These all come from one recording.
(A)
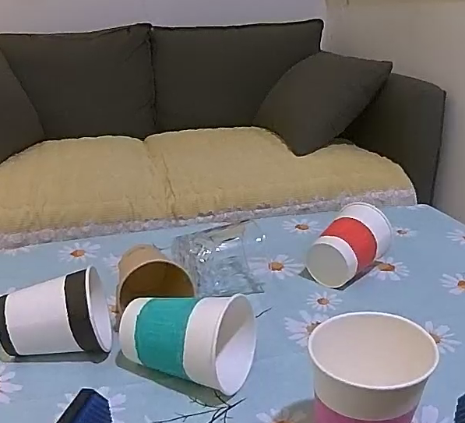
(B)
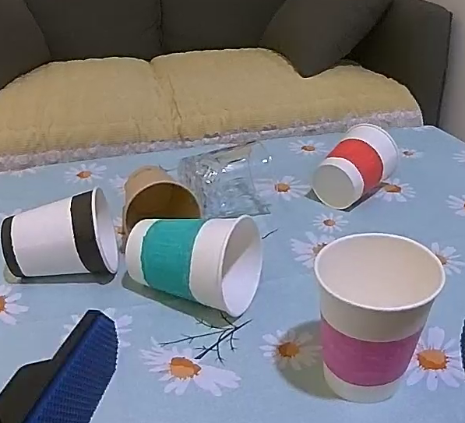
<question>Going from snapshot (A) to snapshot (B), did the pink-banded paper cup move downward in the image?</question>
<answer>no</answer>
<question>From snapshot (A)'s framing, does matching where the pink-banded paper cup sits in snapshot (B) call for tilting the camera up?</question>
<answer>no</answer>
